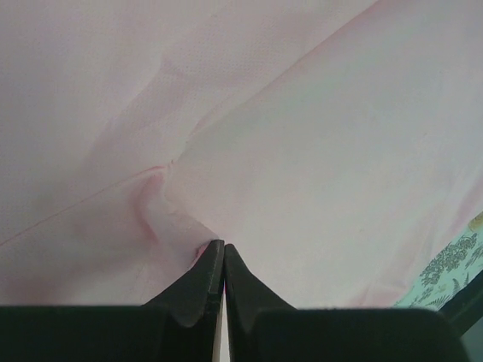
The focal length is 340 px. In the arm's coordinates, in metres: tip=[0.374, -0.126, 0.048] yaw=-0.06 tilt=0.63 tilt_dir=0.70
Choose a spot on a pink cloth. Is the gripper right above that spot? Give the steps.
Pink cloth: at (321, 134)
Spot straight below the gripper: (201, 227)
Offset right in the picture ≈ 0.080 m
Offset up in the picture ≈ 0.035 m
Picture right, in the arm's axes = (cos(yaw), sin(yaw)) = (cos(-0.06), sin(-0.06)) = (0.998, -0.060)
Picture up, in the arm's axes = (-sin(yaw), cos(yaw)) = (0.060, 0.998)
Move = offset right · picture right + offset up · picture up = 0.080 · (0.998, -0.060) + 0.035 · (0.060, 0.998) = (0.082, 0.030) m
Target = tip + move = (0.374, -0.126) + (0.082, 0.030) = (0.456, -0.096) m
Length of the move = √(0.082² + 0.030²) = 0.087 m
Lined up (within 0.02 m)? 0.087 ≥ 0.02, so no
